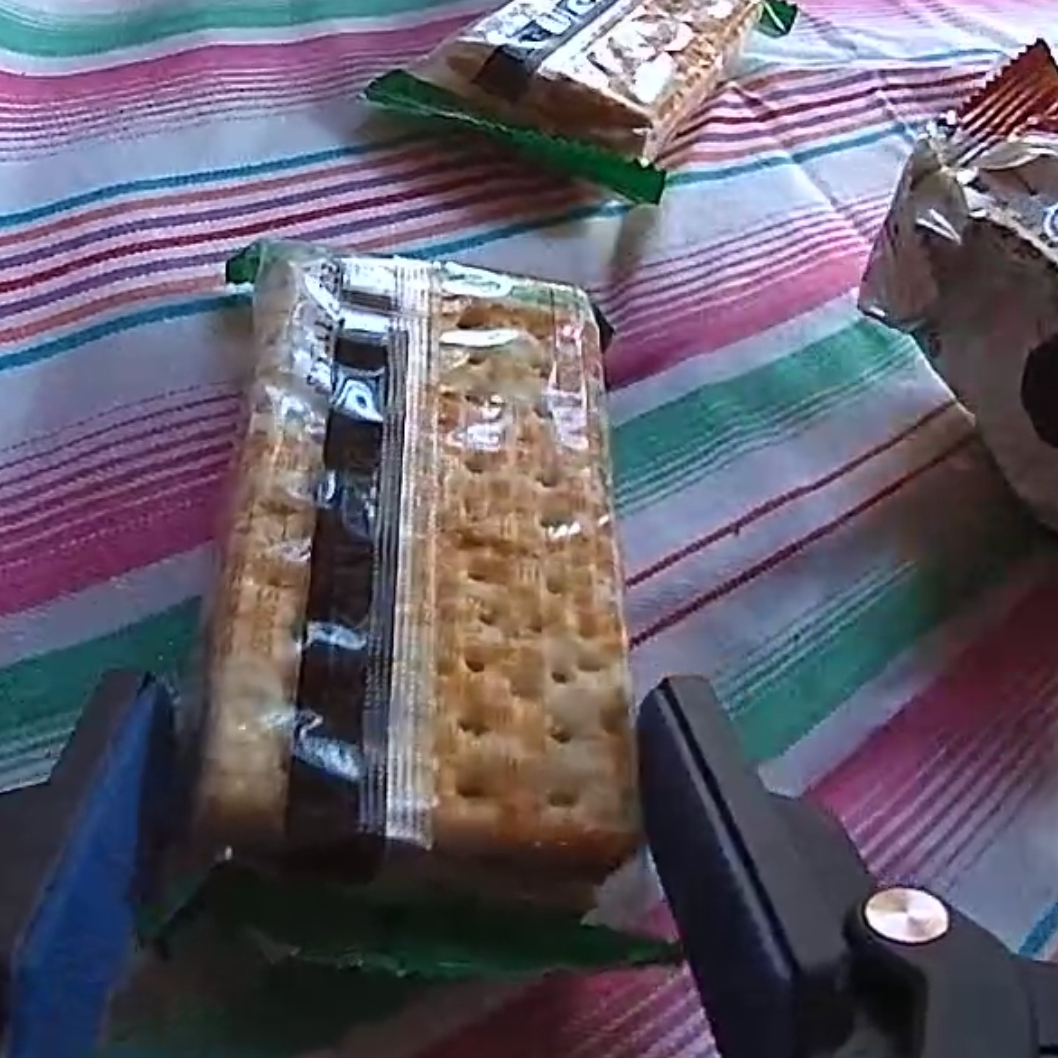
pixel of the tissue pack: Not in the image.
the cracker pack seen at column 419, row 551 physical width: 4.7 cm.
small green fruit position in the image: No small green fruit in view.
